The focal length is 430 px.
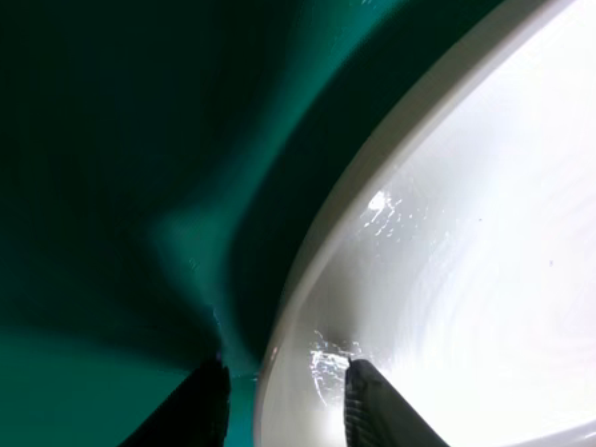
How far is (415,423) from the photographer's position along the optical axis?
6.6 cm

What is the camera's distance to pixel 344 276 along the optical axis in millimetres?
92

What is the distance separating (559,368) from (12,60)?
15.6cm

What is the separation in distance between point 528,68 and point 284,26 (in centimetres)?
4.5

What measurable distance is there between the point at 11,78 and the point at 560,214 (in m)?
0.109

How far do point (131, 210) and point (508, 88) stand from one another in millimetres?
71

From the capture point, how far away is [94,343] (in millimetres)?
88

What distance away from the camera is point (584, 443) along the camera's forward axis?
0.156m

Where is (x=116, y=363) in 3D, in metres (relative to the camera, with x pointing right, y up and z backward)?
(-0.039, -0.030, -0.092)

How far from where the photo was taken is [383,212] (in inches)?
3.39

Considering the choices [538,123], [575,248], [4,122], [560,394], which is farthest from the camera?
[560,394]

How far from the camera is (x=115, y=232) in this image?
76 mm

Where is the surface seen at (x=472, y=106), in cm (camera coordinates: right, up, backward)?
(3.2, 2.1, -8.0)

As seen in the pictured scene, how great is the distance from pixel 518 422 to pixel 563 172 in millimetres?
94

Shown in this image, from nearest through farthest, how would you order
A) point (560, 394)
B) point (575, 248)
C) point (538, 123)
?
1. point (538, 123)
2. point (575, 248)
3. point (560, 394)

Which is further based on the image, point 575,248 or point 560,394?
point 560,394

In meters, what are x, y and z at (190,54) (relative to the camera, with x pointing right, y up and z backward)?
(-0.016, 0.025, -0.064)

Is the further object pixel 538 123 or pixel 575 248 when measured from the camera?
pixel 575 248

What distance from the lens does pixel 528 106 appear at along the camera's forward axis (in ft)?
0.270

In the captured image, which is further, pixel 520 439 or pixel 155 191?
pixel 520 439

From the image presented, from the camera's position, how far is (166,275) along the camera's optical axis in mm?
83

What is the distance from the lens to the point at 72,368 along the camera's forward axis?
90 mm

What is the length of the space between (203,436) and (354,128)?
0.058 meters
